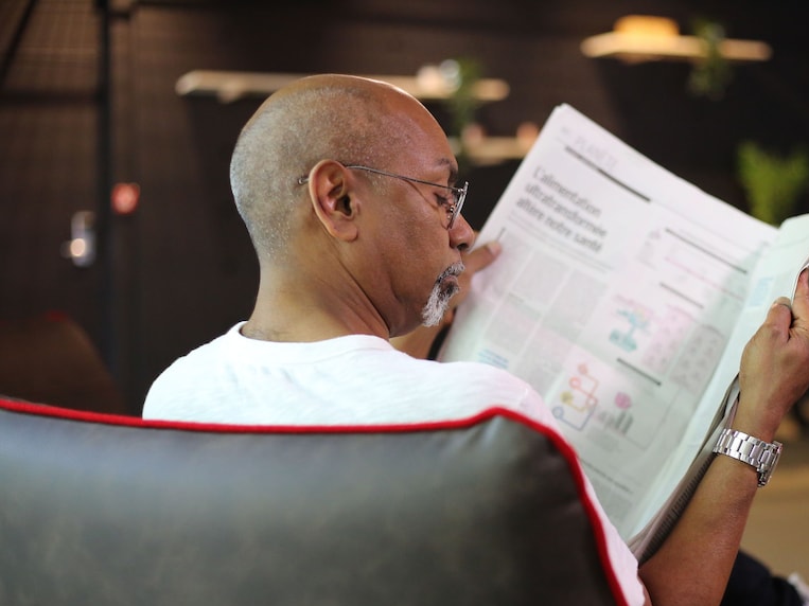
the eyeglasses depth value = 162 cm.
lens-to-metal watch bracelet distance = 150 cm.
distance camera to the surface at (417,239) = 159 cm.
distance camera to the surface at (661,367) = 178 cm.
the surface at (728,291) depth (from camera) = 178 cm.
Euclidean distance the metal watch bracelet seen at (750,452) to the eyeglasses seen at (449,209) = 38 cm.
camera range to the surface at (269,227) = 157 cm.
